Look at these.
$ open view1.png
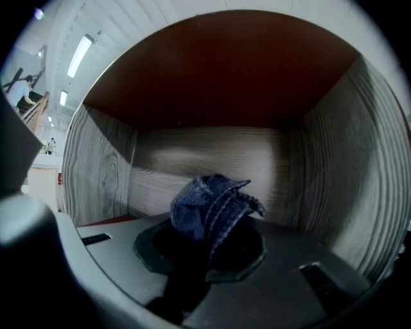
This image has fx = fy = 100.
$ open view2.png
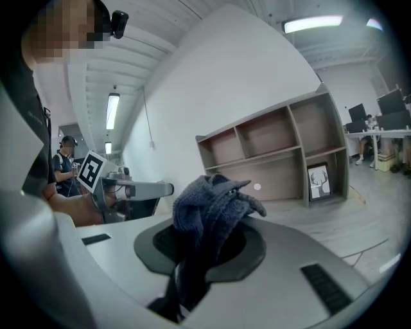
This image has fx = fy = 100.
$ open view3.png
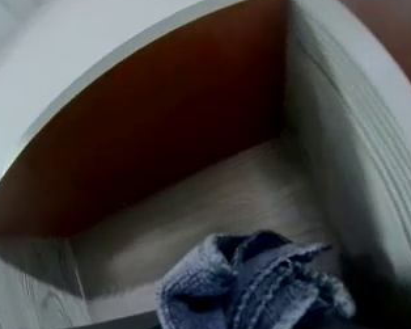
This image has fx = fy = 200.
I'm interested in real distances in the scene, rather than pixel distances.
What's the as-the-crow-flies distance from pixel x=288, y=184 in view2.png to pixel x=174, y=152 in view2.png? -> 117.1 centimetres
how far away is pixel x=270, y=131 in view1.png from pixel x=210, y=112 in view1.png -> 9.4 centimetres
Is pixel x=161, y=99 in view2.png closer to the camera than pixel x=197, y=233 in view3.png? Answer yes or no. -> No
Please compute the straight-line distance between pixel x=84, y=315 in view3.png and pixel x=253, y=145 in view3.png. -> 29.4 centimetres
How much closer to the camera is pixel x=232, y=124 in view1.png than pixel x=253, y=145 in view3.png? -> 4.4 centimetres
